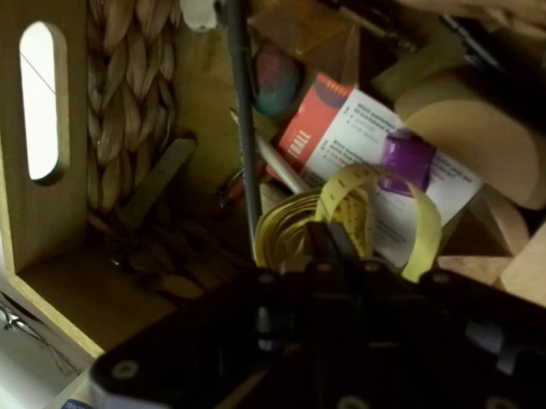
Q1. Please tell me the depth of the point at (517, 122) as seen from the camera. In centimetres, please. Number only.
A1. 15.5

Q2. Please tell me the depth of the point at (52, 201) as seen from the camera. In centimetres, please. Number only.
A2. 21.5

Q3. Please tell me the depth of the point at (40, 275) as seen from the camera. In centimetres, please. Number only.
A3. 21.6

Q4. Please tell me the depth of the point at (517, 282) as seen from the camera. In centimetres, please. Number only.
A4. 17.5

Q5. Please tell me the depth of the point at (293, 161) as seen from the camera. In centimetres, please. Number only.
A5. 22.4

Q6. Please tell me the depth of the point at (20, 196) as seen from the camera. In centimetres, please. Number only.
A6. 19.7

